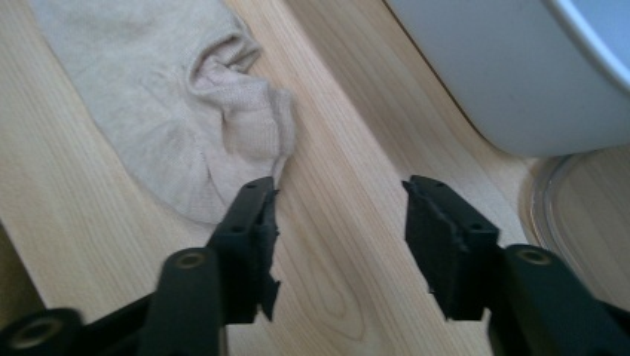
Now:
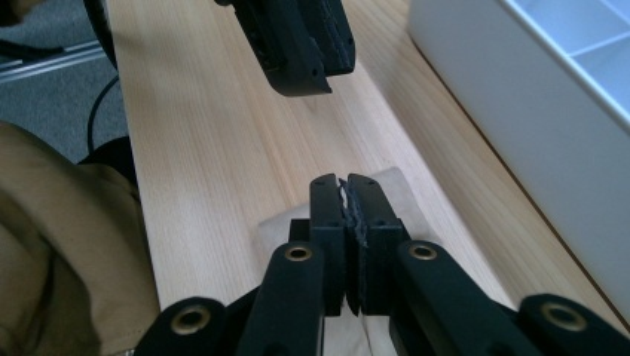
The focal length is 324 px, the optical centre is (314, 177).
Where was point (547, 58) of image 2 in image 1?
out of view
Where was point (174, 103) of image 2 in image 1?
out of view
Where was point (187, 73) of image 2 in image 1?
out of view
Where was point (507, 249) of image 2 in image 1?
[342, 40]
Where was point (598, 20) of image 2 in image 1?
out of view
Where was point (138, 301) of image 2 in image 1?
out of view
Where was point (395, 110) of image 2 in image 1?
out of view
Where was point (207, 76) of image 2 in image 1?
out of view
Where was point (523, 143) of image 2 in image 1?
out of view
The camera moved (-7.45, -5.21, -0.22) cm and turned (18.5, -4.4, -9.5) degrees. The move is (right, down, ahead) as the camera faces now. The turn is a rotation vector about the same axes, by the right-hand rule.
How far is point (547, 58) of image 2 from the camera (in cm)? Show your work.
In image 1: out of view, so can't triangulate
Estimated depth ≈ 14.3 cm
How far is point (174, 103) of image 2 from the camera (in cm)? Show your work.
In image 1: out of view, so can't triangulate
Estimated depth ≈ 23.0 cm
